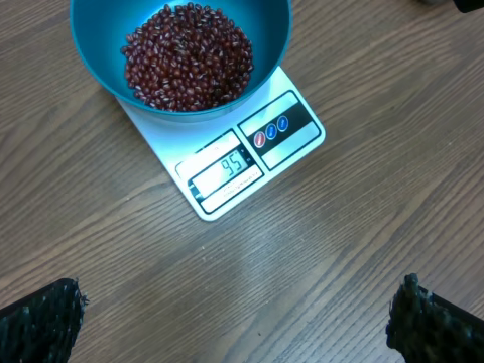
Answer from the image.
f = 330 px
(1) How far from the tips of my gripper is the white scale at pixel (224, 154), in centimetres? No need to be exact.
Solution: 23
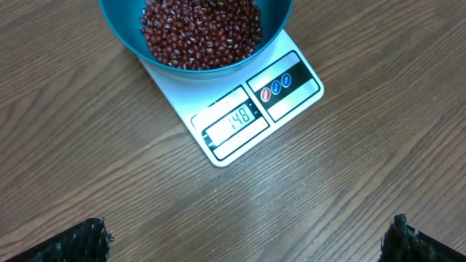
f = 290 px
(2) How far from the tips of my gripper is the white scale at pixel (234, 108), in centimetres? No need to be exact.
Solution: 23
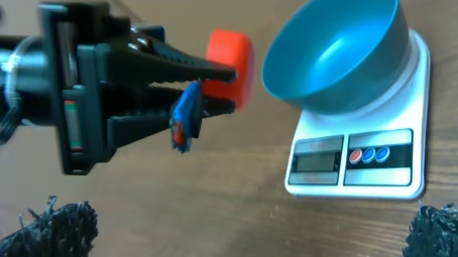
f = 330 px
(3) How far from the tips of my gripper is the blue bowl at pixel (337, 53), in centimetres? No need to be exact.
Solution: 35
